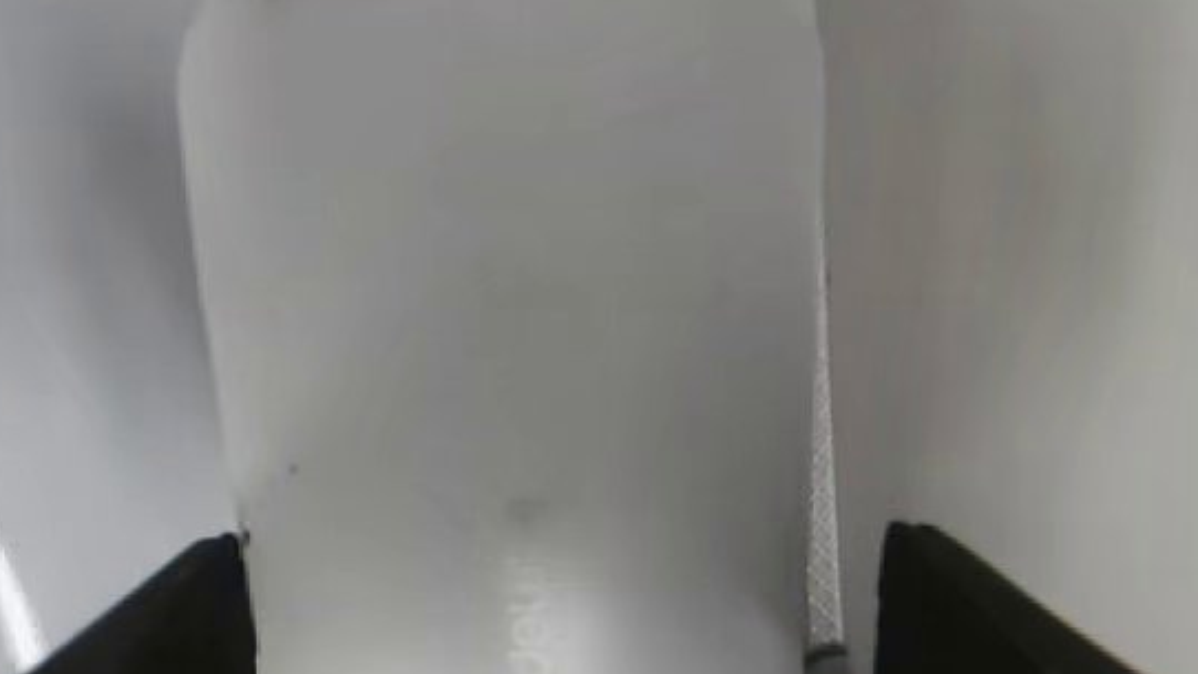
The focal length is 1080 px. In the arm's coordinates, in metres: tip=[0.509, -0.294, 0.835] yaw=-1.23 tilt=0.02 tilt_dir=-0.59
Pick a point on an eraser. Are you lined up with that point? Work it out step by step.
Eraser: at (505, 374)
Where the gripper would land: (554, 448)
Offset right in the picture ≈ -0.006 m
Offset up in the picture ≈ 0.027 m
Picture right, in the arm's axes = (cos(yaw), sin(yaw)) = (cos(-1.23), sin(-1.23)) = (0.334, -0.942)
Picture up, in the arm's axes = (-sin(yaw), cos(yaw)) = (0.942, 0.334)
Move = offset right · picture right + offset up · picture up = -0.006 · (0.334, -0.942) + 0.027 · (0.942, 0.334) = (0.023, 0.015) m
Target = tip + move = (0.509, -0.294) + (0.023, 0.015) = (0.532, -0.279) m
Distance to move = √(0.023² + 0.015²) = 0.027 m
Lined up (within 0.02 m)? 0.027 ≥ 0.02, so no
